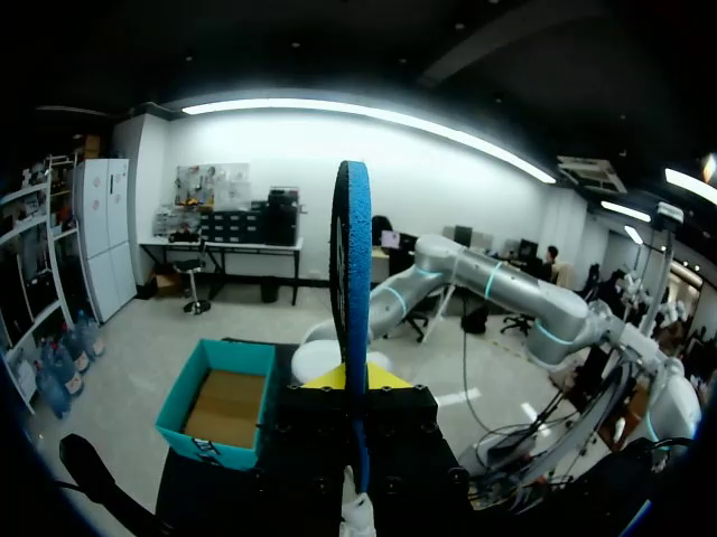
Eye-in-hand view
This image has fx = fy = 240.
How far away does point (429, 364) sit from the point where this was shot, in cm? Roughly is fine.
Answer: around 210 cm
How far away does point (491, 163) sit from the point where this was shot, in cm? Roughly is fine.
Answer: around 322 cm
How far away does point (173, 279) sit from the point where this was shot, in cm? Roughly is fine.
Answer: around 246 cm
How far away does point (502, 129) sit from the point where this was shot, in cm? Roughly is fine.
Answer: around 259 cm
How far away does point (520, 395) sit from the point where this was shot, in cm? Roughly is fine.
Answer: around 164 cm
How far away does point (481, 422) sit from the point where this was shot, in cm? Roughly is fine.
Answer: around 140 cm
